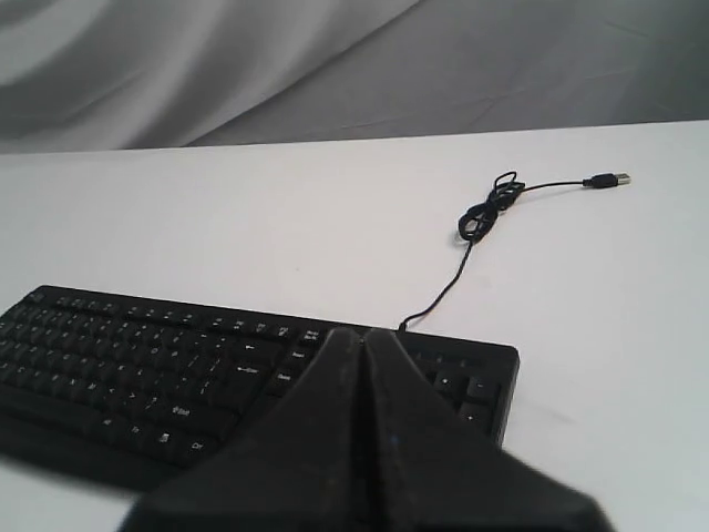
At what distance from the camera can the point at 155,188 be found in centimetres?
70.2

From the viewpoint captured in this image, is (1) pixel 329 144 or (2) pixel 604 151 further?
(1) pixel 329 144

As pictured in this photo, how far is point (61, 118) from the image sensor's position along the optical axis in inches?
43.16

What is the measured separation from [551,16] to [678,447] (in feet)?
2.456

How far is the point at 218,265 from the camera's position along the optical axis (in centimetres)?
51.5

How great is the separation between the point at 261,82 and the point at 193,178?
414 millimetres

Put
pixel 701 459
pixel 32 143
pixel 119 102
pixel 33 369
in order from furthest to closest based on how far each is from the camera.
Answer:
pixel 32 143 > pixel 119 102 > pixel 33 369 > pixel 701 459

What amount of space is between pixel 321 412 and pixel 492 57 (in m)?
0.931

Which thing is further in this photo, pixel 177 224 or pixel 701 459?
pixel 177 224

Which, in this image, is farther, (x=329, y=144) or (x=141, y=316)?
(x=329, y=144)

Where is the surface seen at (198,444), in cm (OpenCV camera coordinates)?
(-8.9, 11.6, 31.5)

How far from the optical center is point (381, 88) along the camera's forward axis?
3.287 ft

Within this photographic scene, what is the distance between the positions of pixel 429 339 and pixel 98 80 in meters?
0.945

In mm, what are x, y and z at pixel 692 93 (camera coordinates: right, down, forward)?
(516, -227, 839)

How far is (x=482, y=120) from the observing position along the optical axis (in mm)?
978

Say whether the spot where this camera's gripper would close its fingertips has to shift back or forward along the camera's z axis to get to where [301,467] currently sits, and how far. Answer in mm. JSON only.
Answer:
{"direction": "back", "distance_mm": 57}

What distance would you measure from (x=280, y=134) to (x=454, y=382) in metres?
0.888

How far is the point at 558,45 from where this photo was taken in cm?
87.4

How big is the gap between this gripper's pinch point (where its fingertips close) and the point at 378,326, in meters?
0.280

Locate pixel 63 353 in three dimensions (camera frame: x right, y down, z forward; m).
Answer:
(-0.221, 0.084, 0.419)

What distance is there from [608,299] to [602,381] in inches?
2.87

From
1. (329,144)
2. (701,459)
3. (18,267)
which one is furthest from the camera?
(329,144)

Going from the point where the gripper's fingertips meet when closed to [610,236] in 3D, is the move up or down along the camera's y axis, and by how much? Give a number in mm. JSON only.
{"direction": "up", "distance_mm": 38}

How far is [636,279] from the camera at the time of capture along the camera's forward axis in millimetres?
383

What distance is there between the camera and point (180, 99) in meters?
1.070

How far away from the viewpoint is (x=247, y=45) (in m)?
1.006

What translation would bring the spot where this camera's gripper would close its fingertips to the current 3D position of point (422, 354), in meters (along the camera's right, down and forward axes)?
(0.041, 0.035, 0.218)
